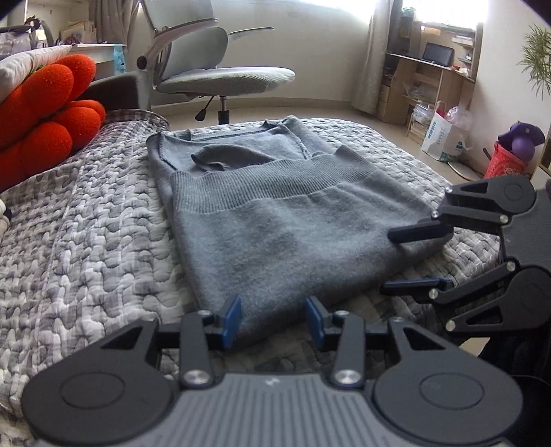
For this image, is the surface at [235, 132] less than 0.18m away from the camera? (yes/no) no
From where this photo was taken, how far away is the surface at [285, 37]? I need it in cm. 170.0cm
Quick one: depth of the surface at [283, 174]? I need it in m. 0.272m
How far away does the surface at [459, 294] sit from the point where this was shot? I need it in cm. 13.7cm
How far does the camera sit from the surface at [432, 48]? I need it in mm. 1511mm
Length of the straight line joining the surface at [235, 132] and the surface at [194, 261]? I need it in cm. 31.7cm
